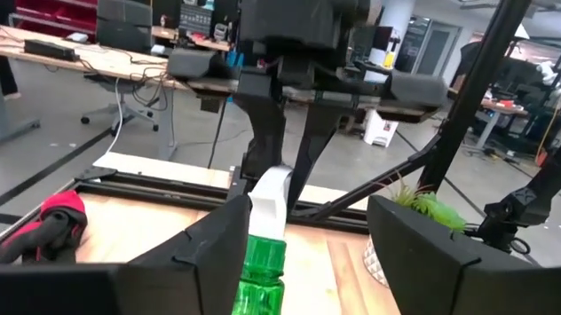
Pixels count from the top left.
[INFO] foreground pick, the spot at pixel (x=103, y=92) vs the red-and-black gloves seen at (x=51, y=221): The red-and-black gloves seen at (x=51, y=221).
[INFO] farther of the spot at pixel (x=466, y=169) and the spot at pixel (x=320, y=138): The spot at pixel (x=466, y=169).
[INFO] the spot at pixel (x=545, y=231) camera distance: 2.7 metres.
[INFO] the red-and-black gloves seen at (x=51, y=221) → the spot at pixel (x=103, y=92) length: 3.8 metres.
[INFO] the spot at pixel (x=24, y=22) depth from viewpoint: 4.0 metres.
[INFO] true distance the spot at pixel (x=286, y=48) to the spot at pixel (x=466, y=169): 4.4 metres.
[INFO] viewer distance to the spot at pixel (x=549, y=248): 2.4 metres.
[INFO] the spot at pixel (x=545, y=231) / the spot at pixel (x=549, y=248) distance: 0.3 metres.
